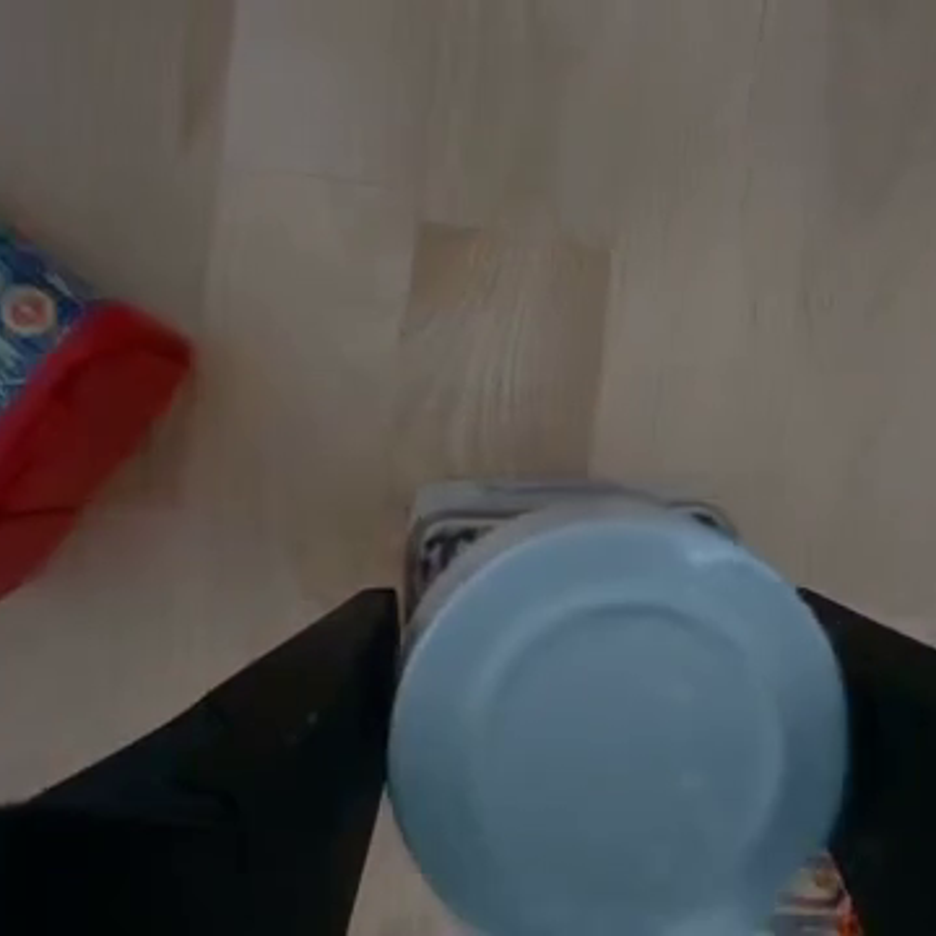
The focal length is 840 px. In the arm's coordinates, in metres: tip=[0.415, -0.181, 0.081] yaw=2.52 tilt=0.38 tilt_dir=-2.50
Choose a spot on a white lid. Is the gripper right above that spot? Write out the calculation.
White lid: at (614, 716)
Going straight down, the gripper lands at: (588, 622)
Error right in the image ≈ -0.004 m
Error up in the image ≈ -0.004 m
Image right, in the arm's axes = (cos(yaw), sin(yaw)) = (cos(2.52), sin(2.52)) = (-0.813, 0.582)
Image up, in the arm's axes = (-sin(yaw), cos(yaw)) = (-0.582, -0.813)
Move = error right * image right + error up * image up = -0.004 * (-0.813, 0.582) + (-0.004) * (-0.582, -0.813) = (0.006, 0.001) m
Goal = tip + move = (0.415, -0.181) + (0.006, 0.001) = (0.421, -0.180) m
Length of the move = sqrt(0.006^2 + 0.001^2) = 0.006 m
Lined up (within 0.02 m)? 0.006 < 0.02, so yes
